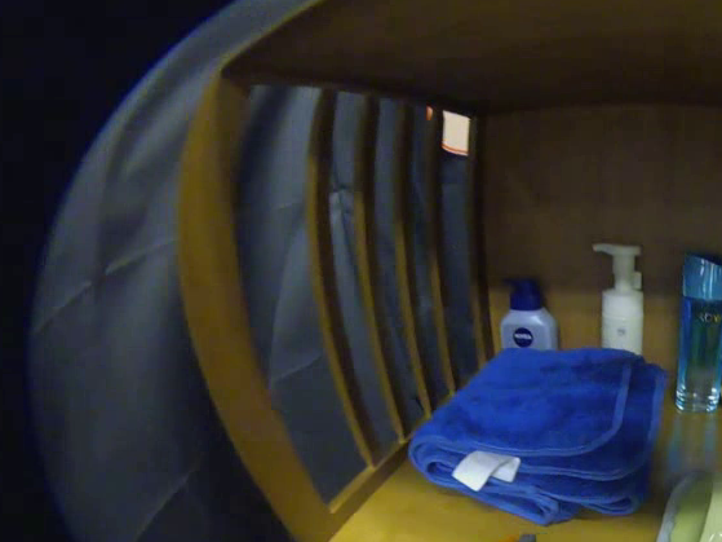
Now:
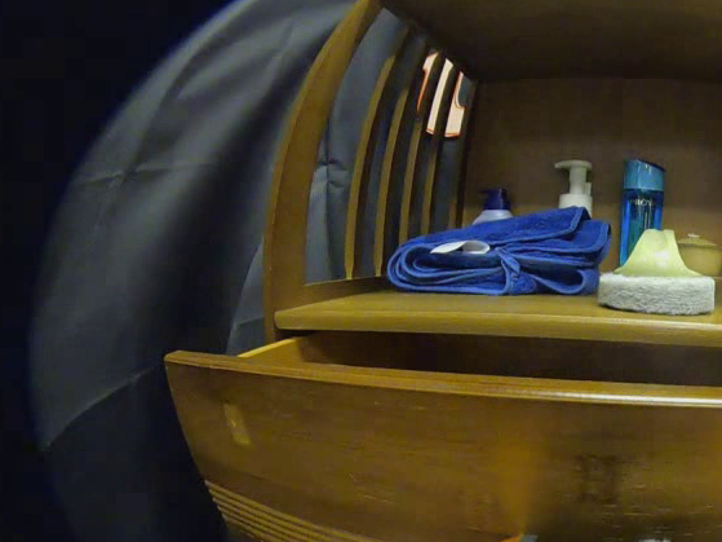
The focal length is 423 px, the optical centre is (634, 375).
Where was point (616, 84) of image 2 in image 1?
[670, 119]
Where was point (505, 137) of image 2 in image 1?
[527, 201]
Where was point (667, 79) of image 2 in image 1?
out of view
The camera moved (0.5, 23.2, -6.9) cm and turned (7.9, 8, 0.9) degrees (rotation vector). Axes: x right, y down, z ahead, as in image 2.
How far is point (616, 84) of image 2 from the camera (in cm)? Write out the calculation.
In image 1: (670, 119)
Lens distortion: too large to triangulate
Depth by eye ≈ 47.7 cm
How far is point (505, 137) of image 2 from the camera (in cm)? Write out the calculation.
In image 1: (527, 201)
Lens distortion: too large to triangulate
Depth by eye ≈ 49.7 cm
